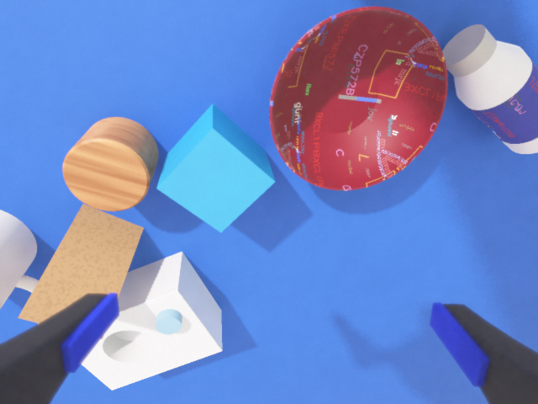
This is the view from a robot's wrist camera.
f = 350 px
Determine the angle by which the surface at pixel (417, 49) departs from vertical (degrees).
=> 29 deg
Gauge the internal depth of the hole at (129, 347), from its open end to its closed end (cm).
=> 2.2 centimetres
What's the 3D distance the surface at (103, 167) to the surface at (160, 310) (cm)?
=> 12.6 centimetres
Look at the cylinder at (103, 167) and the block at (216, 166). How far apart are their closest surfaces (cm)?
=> 0.6 centimetres
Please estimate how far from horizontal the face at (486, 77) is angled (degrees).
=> 33 deg
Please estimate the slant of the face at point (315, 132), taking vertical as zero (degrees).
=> 56 deg
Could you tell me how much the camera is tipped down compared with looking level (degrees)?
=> 58 deg
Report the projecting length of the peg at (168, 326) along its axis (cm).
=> 0.9 centimetres
